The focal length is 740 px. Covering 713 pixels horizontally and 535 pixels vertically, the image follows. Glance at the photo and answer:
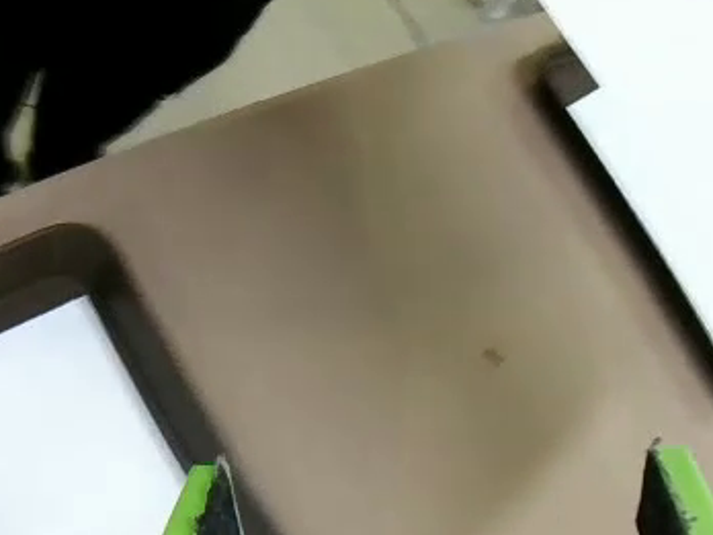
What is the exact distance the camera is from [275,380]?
16.75 inches

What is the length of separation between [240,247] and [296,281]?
0.041 m

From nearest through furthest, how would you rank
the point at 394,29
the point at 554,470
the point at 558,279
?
1. the point at 554,470
2. the point at 558,279
3. the point at 394,29

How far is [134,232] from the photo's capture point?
16.54 inches

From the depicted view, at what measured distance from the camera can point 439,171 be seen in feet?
1.799

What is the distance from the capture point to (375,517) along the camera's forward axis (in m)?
0.419

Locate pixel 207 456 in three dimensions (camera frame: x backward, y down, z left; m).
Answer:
(-0.379, 0.100, 0.080)

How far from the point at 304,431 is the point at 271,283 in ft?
0.301

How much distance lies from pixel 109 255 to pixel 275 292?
4.06 inches

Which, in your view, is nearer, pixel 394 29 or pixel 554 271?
pixel 554 271

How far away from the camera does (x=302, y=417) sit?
424 mm

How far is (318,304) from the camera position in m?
0.458

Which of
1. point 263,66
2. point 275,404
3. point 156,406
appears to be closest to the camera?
point 156,406

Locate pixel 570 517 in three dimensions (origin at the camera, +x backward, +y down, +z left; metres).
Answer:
(-0.482, 0.176, -0.148)

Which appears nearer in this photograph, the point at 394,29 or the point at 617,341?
the point at 617,341

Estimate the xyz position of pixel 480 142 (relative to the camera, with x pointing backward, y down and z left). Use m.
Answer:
(-0.580, -0.101, -0.099)

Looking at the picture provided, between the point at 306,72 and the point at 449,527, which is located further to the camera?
the point at 306,72

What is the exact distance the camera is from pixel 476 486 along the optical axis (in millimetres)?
458

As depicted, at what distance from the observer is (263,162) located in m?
0.480

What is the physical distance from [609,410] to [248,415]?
28.7cm

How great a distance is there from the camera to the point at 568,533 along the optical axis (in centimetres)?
47.5

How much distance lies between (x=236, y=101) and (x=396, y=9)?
58.9 cm

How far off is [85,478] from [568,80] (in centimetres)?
53.9
